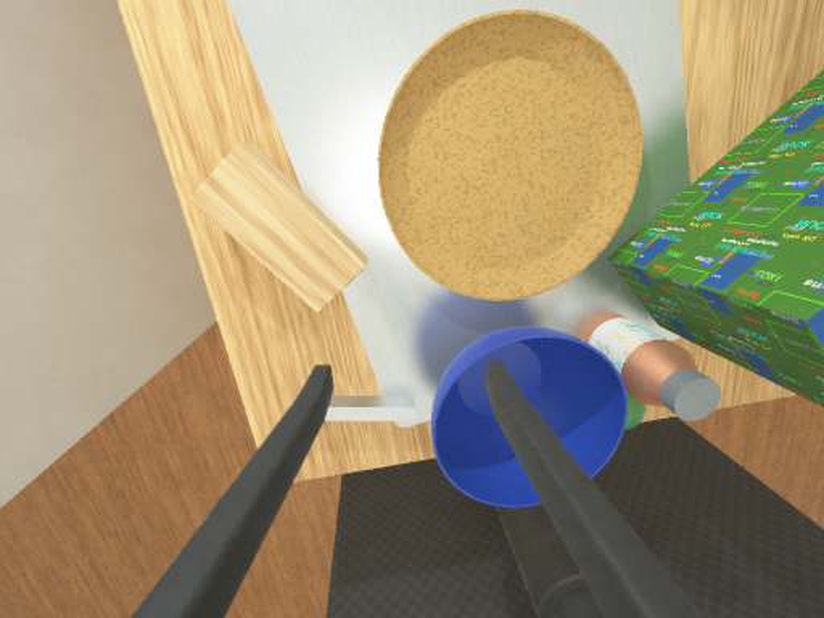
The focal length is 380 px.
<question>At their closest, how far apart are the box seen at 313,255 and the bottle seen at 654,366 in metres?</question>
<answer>0.19 m.</answer>
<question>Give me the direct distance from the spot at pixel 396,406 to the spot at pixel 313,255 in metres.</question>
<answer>0.14 m.</answer>
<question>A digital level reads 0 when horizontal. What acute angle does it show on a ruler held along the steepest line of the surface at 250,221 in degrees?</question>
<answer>0 deg.</answer>
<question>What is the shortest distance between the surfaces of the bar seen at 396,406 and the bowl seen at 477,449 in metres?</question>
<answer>0.02 m.</answer>
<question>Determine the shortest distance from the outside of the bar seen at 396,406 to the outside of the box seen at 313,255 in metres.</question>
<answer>0.08 m.</answer>
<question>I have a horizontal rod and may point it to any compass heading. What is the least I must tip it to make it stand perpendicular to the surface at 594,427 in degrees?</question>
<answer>15 deg.</answer>
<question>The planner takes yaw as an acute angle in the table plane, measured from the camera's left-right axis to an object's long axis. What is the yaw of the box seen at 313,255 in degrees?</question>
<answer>47 deg.</answer>
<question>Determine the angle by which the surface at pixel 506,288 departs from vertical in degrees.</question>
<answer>54 deg.</answer>
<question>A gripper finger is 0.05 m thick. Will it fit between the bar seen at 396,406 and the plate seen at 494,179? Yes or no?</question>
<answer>Yes.</answer>
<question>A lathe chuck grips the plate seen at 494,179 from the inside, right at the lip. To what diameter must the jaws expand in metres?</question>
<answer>0.18 m.</answer>
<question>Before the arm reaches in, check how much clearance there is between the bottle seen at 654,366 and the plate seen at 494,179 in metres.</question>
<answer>0.05 m.</answer>
